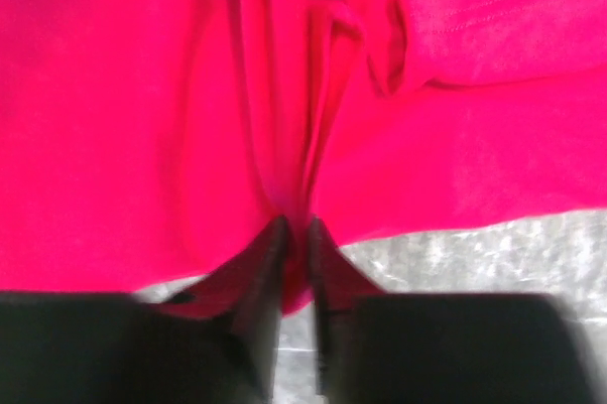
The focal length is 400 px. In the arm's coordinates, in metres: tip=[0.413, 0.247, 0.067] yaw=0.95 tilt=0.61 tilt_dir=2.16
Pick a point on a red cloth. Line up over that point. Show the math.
Red cloth: at (185, 90)
Going straight down, the gripper lands at: (285, 204)
Offset right in the picture ≈ -0.040 m
Offset up in the picture ≈ 0.047 m
Picture right, in the arm's axes = (cos(yaw), sin(yaw)) = (cos(0.95), sin(0.95)) = (0.582, 0.813)
Picture up, in the arm's axes = (-sin(yaw), cos(yaw)) = (-0.813, 0.582)
Move = offset right × picture right + offset up × picture up = -0.040 × (0.582, 0.813) + 0.047 × (-0.813, 0.582) = (-0.061, -0.005) m
Target = tip + move = (0.413, 0.247) + (-0.061, -0.005) = (0.352, 0.242) m
Length of the move = √((-0.061)² + (-0.005)²) = 0.061 m
Lined up to begin with (within 0.02 m)? 0.061 ≥ 0.02, so no
